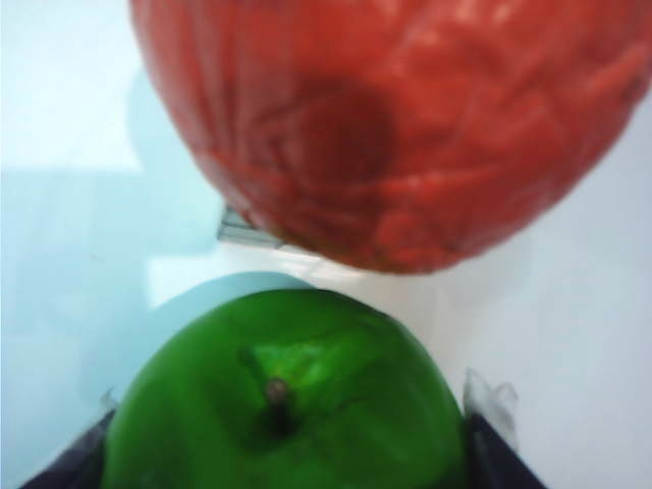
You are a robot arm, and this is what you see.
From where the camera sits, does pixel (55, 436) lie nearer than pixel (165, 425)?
No.

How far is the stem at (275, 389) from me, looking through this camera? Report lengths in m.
0.091 meters.

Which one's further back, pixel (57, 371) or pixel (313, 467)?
Pixel (57, 371).

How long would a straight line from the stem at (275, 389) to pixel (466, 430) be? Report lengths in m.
0.042 meters.

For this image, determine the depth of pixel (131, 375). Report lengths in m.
0.140 meters.

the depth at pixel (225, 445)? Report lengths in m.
0.081 meters.

